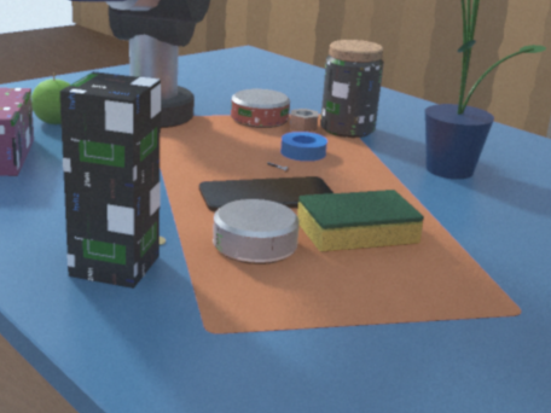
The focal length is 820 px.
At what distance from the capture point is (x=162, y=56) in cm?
111.9

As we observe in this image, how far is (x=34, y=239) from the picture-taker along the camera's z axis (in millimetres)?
808

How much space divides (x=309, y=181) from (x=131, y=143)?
1.106 feet

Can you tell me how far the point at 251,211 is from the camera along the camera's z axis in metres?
0.82

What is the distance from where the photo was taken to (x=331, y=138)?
3.754ft

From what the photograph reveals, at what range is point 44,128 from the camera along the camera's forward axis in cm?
111.1

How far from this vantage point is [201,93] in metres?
1.31

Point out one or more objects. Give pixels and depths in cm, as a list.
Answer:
- nut (303, 120): 115.6 cm
- sponge (359, 220): 82.4 cm
- jar (352, 88): 111.5 cm

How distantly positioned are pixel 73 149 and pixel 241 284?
19.7cm

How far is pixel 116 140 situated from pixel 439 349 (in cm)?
31.8

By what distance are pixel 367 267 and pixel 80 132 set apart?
306 millimetres

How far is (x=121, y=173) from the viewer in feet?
2.26

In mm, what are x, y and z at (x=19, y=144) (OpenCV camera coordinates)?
(-306, -75, 962)

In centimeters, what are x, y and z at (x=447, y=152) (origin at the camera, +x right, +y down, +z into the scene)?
(20.9, -6.5, 101.6)

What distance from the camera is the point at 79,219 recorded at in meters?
0.72
